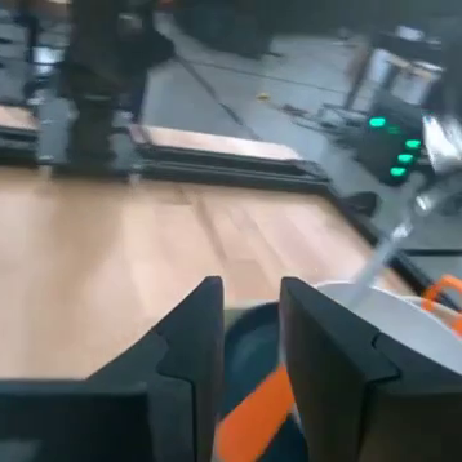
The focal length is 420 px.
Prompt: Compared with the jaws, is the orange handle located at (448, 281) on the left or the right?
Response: right

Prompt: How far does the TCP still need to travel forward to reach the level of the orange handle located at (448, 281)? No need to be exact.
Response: 25 cm

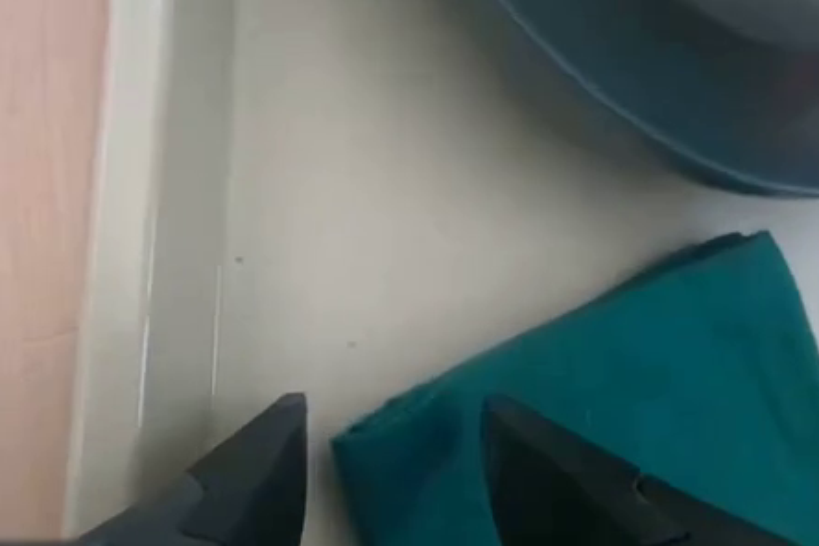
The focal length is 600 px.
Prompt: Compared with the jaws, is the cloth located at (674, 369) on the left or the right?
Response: right

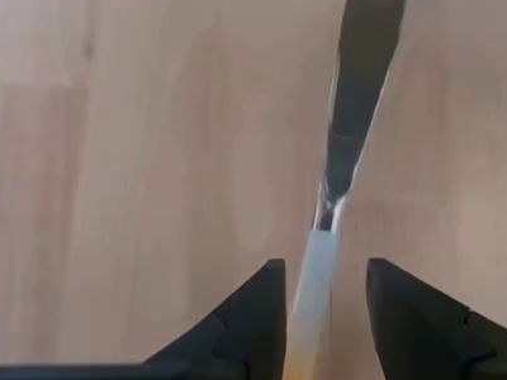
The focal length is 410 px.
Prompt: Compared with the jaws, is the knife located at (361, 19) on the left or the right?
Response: right

